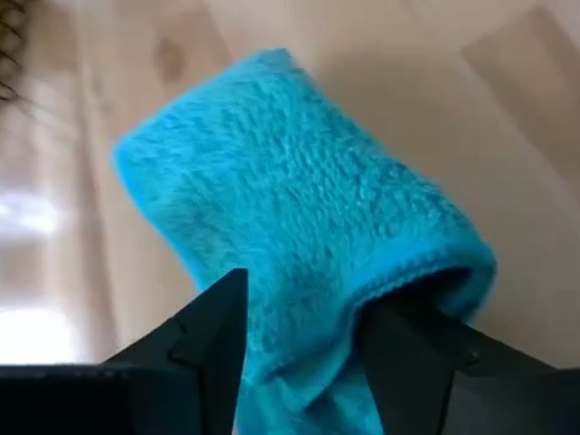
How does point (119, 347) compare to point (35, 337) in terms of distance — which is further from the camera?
point (35, 337)

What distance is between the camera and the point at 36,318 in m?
0.199

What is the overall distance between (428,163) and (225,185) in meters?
0.075

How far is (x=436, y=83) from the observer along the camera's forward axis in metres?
0.156

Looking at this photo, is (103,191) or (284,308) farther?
(103,191)

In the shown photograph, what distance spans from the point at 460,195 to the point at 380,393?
0.081 metres

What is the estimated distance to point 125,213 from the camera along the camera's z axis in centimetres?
19.8

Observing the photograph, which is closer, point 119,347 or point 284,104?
point 284,104

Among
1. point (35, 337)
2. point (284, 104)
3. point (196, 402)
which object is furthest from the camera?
point (35, 337)

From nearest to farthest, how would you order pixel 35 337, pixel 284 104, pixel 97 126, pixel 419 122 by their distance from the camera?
pixel 284 104 < pixel 419 122 < pixel 35 337 < pixel 97 126

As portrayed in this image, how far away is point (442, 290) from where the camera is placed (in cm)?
9.4

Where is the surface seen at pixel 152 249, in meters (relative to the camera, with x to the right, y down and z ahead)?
(-0.066, 0.015, 0.183)

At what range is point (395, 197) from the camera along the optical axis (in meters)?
0.099

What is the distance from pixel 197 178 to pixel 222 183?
11mm

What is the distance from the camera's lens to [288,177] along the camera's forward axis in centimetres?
11.8

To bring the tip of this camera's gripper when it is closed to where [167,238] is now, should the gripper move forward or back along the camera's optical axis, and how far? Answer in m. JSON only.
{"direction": "forward", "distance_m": 0.025}

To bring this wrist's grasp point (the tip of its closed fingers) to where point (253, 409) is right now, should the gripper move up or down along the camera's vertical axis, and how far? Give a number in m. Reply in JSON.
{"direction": "down", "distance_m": 0.042}

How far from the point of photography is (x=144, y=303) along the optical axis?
0.175 meters

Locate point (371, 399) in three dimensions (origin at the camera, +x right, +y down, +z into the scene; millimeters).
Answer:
(22, 50, 107)

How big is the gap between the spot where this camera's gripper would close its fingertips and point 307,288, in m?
0.005

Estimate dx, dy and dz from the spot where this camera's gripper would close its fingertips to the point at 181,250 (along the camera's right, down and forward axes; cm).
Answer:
(-4.1, -0.9, 2.0)

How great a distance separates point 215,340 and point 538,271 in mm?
107

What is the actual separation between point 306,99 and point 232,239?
0.051 meters

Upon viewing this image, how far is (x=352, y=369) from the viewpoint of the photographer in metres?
0.106

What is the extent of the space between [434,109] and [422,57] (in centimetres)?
2.5

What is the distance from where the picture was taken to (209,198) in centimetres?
12.9

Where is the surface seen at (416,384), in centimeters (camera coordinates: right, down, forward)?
(2.2, 3.0, 7.0)
